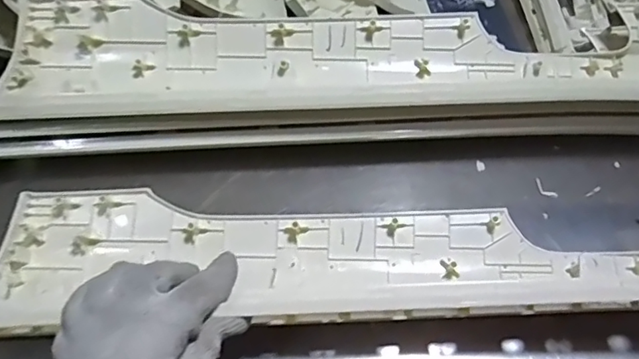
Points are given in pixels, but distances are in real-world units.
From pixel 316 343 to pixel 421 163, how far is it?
0.202 meters

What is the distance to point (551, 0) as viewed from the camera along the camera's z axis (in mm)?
593

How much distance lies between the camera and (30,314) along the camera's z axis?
1.377ft

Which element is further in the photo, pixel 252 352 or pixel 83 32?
pixel 83 32

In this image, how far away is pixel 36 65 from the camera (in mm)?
517

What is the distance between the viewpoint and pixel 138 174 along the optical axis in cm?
54.7

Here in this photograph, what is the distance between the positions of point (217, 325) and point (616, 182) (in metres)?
0.410

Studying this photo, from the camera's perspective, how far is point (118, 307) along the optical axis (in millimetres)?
346

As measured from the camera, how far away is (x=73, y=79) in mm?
498

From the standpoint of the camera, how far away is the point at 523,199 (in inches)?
19.50

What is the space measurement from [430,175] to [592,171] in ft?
0.569

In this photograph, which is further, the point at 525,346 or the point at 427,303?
the point at 525,346

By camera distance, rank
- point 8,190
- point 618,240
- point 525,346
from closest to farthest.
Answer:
point 525,346 < point 618,240 < point 8,190

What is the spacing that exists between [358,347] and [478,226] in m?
0.147

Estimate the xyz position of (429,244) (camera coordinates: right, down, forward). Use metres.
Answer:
(0.100, 0.058, 0.457)

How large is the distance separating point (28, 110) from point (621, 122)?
54.5 centimetres

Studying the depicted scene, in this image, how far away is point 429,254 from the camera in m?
0.455

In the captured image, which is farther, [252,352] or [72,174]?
[72,174]

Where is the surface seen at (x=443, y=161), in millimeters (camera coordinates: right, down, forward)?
(129, -19, 522)

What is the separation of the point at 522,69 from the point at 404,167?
0.153m

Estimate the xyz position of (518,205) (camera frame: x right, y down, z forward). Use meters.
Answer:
(0.196, 0.025, 0.490)

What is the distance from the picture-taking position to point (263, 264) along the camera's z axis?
452 millimetres

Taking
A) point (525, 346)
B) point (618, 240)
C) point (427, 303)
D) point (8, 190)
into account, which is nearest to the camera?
point (427, 303)
